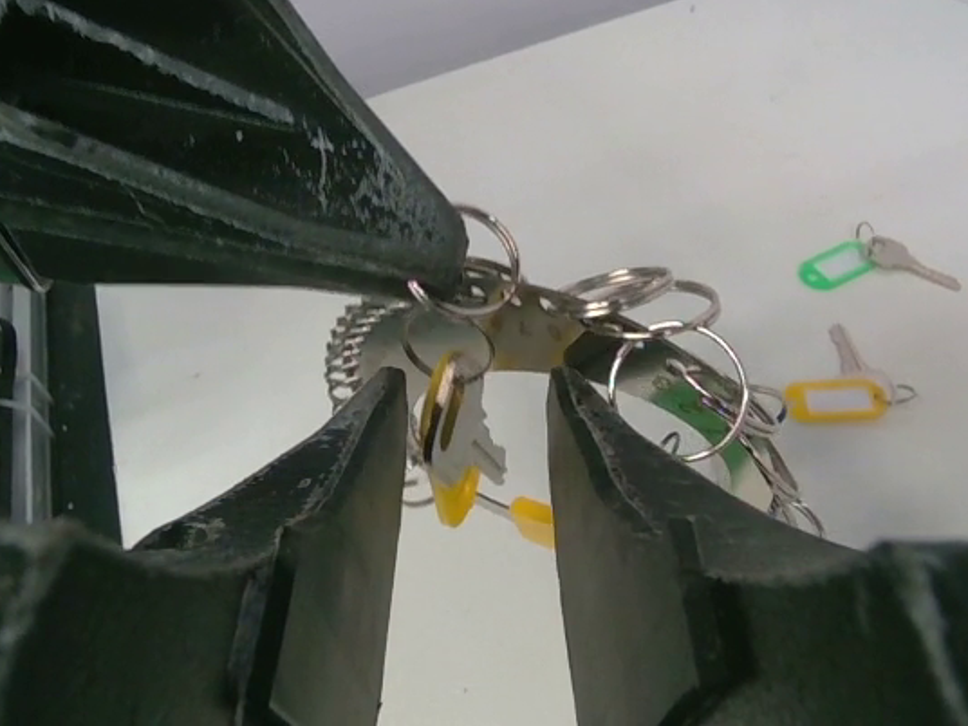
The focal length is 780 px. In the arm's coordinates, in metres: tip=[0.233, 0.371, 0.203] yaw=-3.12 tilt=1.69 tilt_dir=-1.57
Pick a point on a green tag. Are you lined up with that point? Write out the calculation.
Green tag: at (842, 264)
Where the gripper would land, going straight down: (475, 382)
Gap right in the image ~ 0.180 m
Gap up in the image ~ 0.228 m
Image right, in the arm's axes = (cos(yaw), sin(yaw)) = (cos(-3.12), sin(-3.12)) = (-1.000, -0.022)
Image up, in the arm's axes = (-sin(yaw), cos(yaw)) = (0.022, -1.000)
Move = gap right * image right + gap up * image up = 0.180 * (-1.000, -0.022) + 0.228 * (0.022, -1.000) = (-0.175, -0.232) m
Target = tip + move = (0.233, 0.371) + (-0.175, -0.232) = (0.058, 0.139) m
Distance to move = sqrt((-0.175)**2 + (-0.232)**2) = 0.291 m
Lined up (within 0.02 m)? 0.291 >= 0.02, so no
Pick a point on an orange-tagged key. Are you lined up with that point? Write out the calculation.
Orange-tagged key: at (847, 400)
Where the gripper would land, going straight down: (475, 382)
Gap right in the image ~ 0.151 m
Gap up in the image ~ 0.134 m (as if seen from straight overhead; perspective puts the point's pixel below the landing spot)
Image right, in the arm's axes = (cos(yaw), sin(yaw)) = (cos(-3.12), sin(-3.12)) = (-1.000, -0.022)
Image up, in the arm's axes = (-sin(yaw), cos(yaw)) = (0.022, -1.000)
Move = gap right * image right + gap up * image up = 0.151 * (-1.000, -0.022) + 0.134 * (0.022, -1.000) = (-0.148, -0.137) m
Target = tip + move = (0.233, 0.371) + (-0.148, -0.137) = (0.085, 0.234) m
Distance to move = sqrt((-0.148)**2 + (-0.137)**2) = 0.202 m
Lined up (within 0.02 m)? 0.202 >= 0.02, so no
